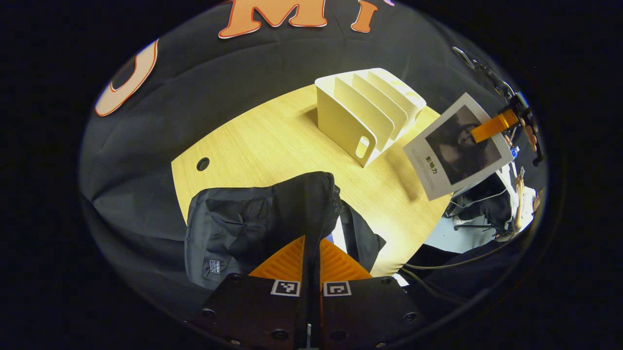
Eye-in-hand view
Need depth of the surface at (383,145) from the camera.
~40.7 cm
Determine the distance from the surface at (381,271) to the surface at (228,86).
~75.7 cm
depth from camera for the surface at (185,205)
~38.0 cm
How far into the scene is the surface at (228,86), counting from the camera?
~37.2 cm
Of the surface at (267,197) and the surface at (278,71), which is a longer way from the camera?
The surface at (278,71)
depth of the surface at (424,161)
~30.4 cm
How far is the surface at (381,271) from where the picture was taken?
~29.4 cm
